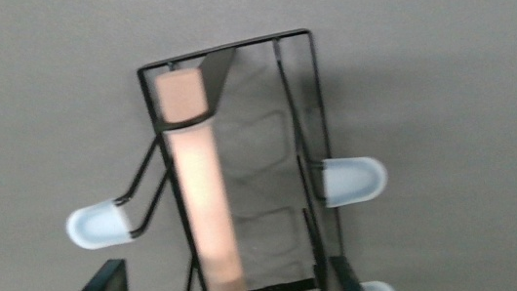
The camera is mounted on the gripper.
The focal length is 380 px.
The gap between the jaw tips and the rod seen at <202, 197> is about 0.059m.
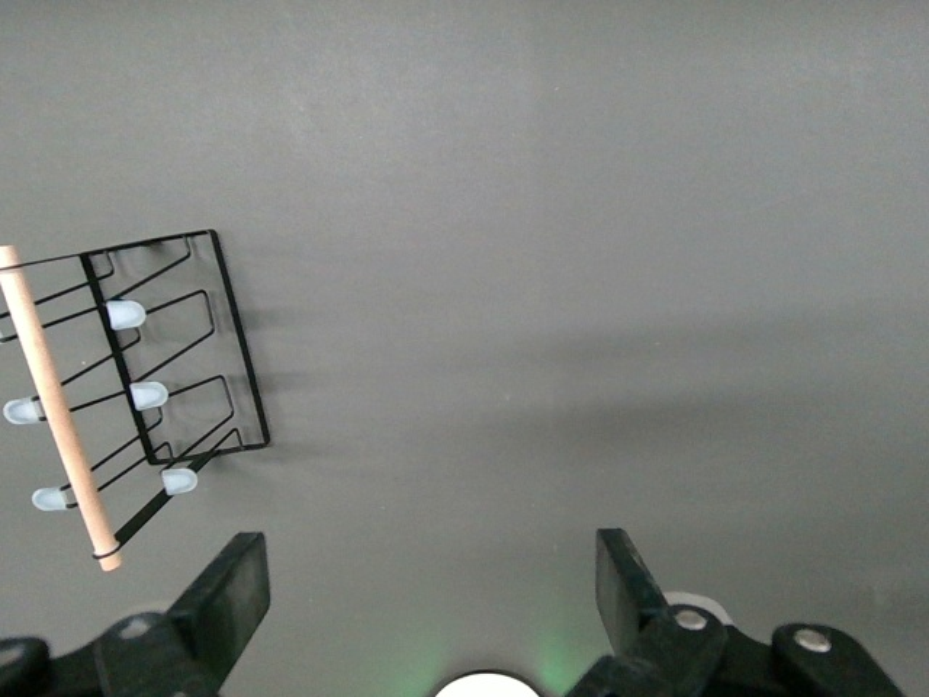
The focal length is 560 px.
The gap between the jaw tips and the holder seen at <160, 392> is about 0.425m.
